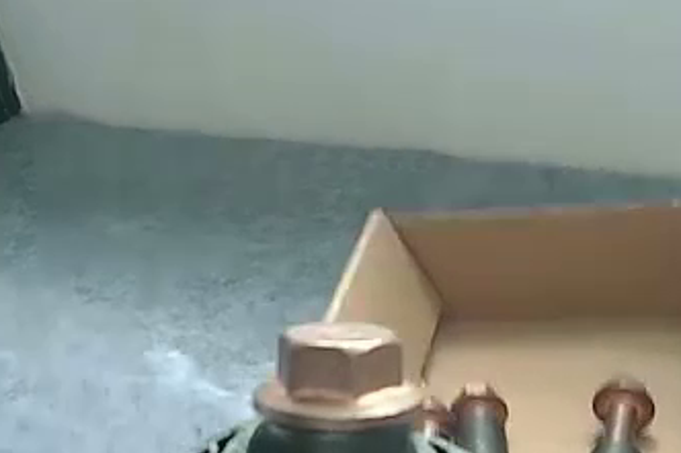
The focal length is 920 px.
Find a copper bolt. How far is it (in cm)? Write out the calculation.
Location: (339, 380)
Edge pixels: (336, 429), (340, 325)
Size in the image = √((340 − 336)² + (429 − 325)²) = 104 px
Real size ≈ 1.3 cm
Distance = focal length × real size / size in the image = 920 × 1.3 / 104 = 11.5 cm
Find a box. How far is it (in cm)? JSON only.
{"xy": [544, 302], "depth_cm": 38.5}
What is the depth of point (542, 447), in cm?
32.1
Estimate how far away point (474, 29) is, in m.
0.51
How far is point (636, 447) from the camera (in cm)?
29.6
